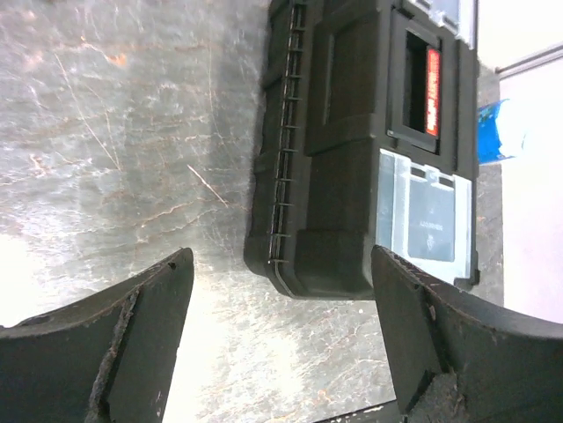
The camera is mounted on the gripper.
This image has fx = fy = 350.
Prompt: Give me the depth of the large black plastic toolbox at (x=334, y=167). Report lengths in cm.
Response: 31.1

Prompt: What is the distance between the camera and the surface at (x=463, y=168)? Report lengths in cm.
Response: 35.6

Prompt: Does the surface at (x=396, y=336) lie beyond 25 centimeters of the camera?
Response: No.

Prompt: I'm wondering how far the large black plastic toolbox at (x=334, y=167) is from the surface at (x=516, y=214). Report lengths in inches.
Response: 28.5

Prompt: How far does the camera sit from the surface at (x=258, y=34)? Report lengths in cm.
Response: 47.1

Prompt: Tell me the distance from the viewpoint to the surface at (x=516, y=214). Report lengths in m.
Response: 0.823

